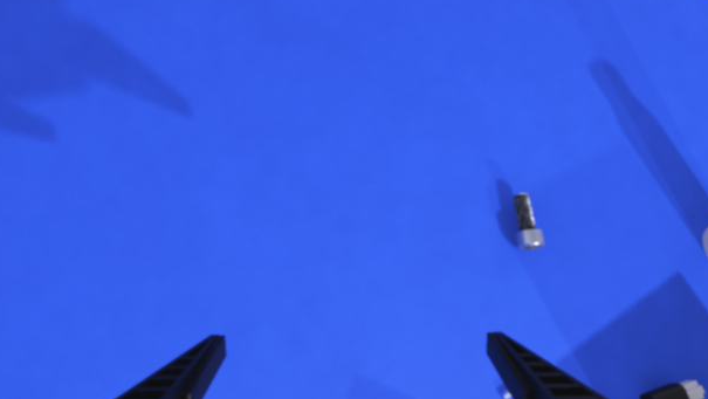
Between pixel (x=568, y=1) and the bolt at (x=527, y=225), the lens is nearest to the bolt at (x=527, y=225).
Ranking pixel (x=217, y=158) and pixel (x=479, y=172) by depth, the farther comes out as pixel (x=479, y=172).
The range from the camera to the plug at (x=673, y=394) is 0.289 metres.
From the camera's viewpoint, the farther of pixel (x=377, y=276) and pixel (x=541, y=213) is pixel (x=541, y=213).
Pixel (x=524, y=78) is at a depth of 0.384 metres.
Straight-line distance, the plug at (x=673, y=394) to the bolt at (x=527, y=225): 0.144 metres.
Pixel (x=489, y=153) appears at a camera distance of 0.343 metres.
